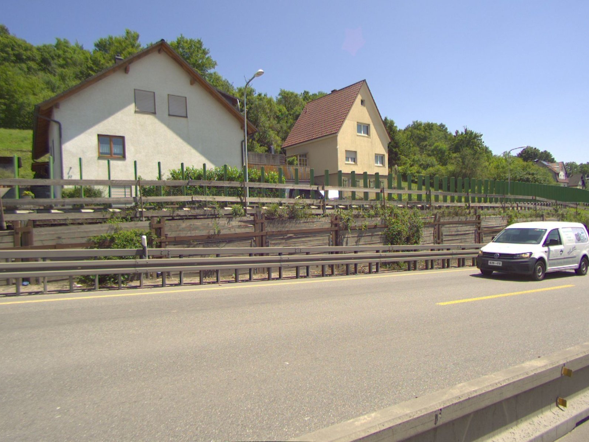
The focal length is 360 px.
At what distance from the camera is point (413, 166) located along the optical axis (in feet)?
224

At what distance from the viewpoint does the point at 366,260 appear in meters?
12.7

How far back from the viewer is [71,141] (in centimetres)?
1908

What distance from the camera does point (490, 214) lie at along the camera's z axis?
1890cm

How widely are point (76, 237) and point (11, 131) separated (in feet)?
141

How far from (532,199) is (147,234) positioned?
25.4 metres

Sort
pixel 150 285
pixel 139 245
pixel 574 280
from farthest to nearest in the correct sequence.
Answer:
pixel 574 280 → pixel 139 245 → pixel 150 285

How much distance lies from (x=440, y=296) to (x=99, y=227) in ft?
27.1

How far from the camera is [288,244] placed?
11423mm

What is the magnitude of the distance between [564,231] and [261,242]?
34.7ft

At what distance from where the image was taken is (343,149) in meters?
34.1

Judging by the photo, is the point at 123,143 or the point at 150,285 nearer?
the point at 150,285

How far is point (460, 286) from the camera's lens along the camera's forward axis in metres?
9.52

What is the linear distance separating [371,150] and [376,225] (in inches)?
941

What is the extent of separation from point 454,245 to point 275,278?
10.5 m

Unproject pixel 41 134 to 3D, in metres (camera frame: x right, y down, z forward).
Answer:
(-18.04, -5.89, 24.90)

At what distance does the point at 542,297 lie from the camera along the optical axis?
8274mm

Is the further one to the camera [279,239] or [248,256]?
[279,239]

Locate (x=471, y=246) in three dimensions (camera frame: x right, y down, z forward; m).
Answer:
(8.47, 1.18, 17.92)

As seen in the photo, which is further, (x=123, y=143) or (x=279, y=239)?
(x=123, y=143)

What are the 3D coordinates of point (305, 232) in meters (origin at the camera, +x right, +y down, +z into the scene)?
(0.35, 0.36, 12.22)

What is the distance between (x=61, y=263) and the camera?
759 centimetres

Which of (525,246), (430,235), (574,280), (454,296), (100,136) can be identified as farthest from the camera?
(100,136)
